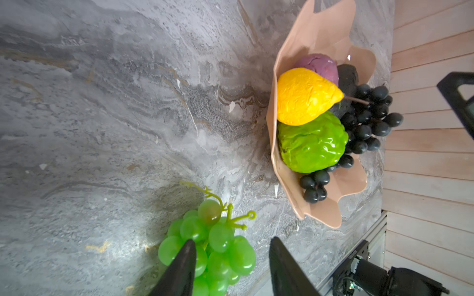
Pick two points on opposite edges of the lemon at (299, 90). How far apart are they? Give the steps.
Actual span ≈ 4.9 cm
Edges: (286, 71), (317, 116)
Apparent span = √((317 - 286)² + (116 - 71)²) = 55 px
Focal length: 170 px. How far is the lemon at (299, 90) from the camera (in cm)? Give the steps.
Distance from the camera = focal length · actual span / apparent span = 170 · 4.9 / 55 = 15.1 cm
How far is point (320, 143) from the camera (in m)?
0.176
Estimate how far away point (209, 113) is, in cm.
17.4
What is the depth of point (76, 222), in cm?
12.0
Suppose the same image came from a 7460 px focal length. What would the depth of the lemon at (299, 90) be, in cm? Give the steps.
Distance from the camera = focal length · actual span / apparent span = 7460 · 4.9 / 55 = 664.6 cm
